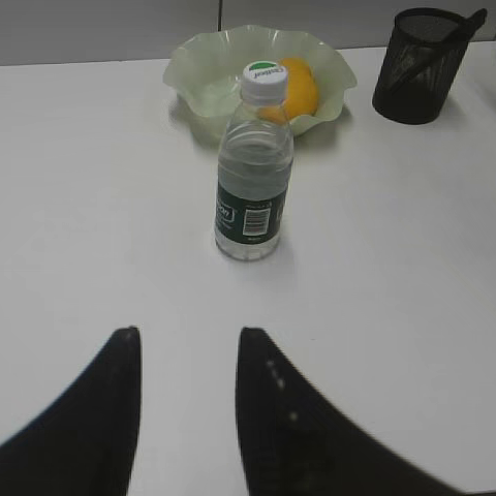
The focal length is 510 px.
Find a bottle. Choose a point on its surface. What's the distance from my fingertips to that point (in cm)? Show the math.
Where the fingertips would meet: at (188, 380), depth ≈ 12.0 cm
Bottle: at (254, 176), depth ≈ 38.1 cm
Ahead = object depth - fingertip depth = 38.1 - 12.0 = 26.1 cm
Right of the fingertips ≈ 5.6 cm
Down from the fingertips ≈ -7.6 cm
Straight-line distance = √(ahead² + right² + down²) = √(26.1² + 5.6² + (-7.6)²) = 27.8 cm
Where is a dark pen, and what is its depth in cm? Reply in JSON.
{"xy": [455, 31], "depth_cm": 53.0}
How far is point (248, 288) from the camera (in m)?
0.428
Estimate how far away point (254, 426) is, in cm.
9.7
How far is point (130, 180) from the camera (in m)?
0.529
